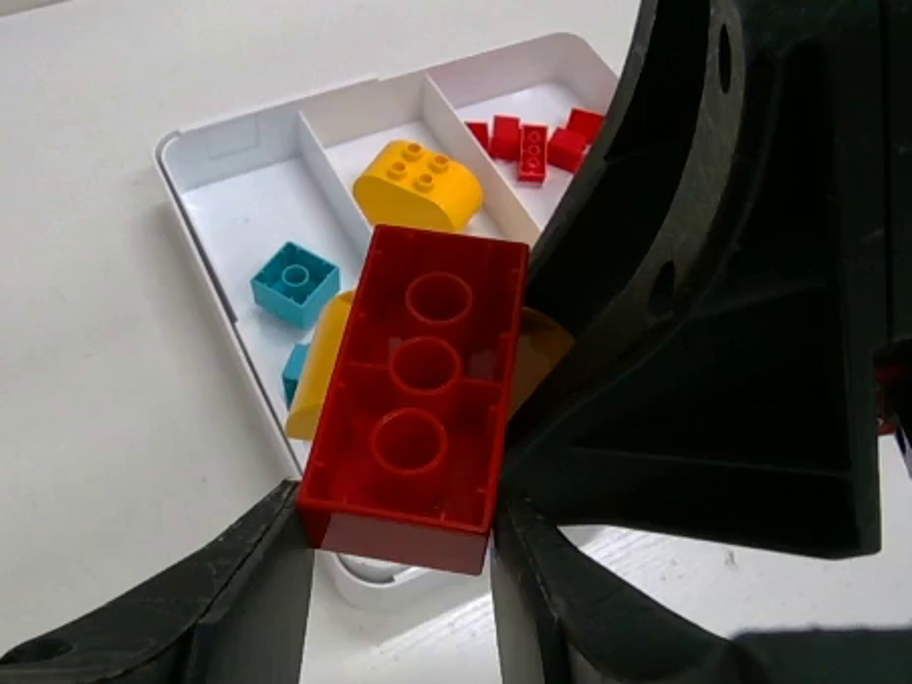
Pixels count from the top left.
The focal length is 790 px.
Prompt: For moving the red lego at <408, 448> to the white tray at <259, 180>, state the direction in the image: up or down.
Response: up

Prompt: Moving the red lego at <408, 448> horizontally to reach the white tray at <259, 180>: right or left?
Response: left

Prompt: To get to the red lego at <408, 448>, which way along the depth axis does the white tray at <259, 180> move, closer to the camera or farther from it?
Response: closer

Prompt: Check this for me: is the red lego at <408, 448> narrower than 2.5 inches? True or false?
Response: true

